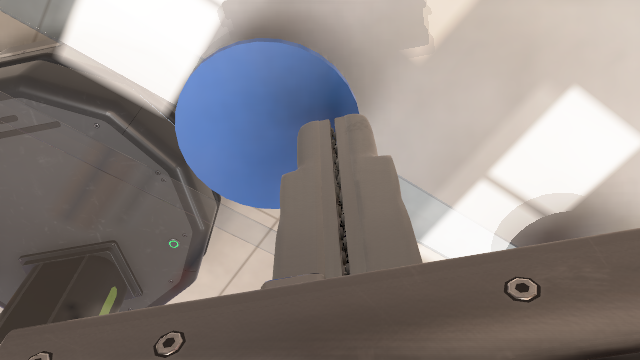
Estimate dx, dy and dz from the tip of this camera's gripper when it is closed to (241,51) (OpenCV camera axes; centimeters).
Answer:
(-3.1, -3.0, 0.1)

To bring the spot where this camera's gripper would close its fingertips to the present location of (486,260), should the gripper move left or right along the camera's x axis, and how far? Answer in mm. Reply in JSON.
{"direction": "right", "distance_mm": 19}

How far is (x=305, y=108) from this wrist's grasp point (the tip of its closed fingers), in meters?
0.021

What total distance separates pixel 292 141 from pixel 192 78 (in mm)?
41

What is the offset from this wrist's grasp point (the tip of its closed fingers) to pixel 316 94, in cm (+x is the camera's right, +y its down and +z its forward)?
(-0.7, -1.8, 0.9)

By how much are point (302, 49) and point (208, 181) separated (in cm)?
6.2

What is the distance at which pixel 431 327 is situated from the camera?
0.067 metres

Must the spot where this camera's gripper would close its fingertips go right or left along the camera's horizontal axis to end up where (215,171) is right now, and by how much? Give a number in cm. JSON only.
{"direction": "left", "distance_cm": 4.4}

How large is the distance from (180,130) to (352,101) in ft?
0.202

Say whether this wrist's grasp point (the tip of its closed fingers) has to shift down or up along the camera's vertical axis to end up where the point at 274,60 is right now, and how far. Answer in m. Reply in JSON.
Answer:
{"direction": "up", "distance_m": 0.028}

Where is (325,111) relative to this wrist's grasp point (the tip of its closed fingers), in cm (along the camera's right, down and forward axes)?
(-0.4, -1.2, 1.2)

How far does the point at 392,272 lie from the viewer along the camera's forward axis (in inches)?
3.01

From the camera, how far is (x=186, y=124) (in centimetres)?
17.8

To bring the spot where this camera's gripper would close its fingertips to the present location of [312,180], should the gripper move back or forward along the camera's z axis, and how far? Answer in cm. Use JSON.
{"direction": "back", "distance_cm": 3.7}

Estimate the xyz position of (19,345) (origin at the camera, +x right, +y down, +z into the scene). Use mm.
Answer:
(-47, 26, 79)

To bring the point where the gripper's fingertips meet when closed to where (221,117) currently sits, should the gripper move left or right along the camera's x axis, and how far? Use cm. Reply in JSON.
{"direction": "left", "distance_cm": 4.0}

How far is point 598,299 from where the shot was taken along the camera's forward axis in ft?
0.213

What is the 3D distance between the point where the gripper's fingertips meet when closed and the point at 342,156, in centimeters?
2.8

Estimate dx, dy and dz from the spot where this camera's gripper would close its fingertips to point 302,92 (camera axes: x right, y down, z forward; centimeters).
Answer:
(-1.2, -1.8, 0.8)

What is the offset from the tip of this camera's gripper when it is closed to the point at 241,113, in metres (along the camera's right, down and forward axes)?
(-0.033, -0.012, 0.012)
